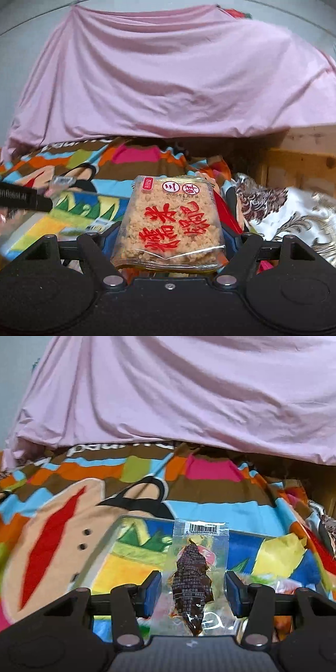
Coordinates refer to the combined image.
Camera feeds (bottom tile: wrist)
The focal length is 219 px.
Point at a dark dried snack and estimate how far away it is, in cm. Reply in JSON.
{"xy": [191, 580], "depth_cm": 14.0}
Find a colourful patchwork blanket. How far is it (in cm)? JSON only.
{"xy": [44, 531], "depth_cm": 32.7}
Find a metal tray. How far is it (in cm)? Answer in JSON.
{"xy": [144, 520], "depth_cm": 41.2}
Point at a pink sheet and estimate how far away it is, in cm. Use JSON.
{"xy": [206, 392], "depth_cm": 55.0}
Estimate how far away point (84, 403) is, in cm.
61.6
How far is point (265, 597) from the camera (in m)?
0.090
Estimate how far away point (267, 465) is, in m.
0.662
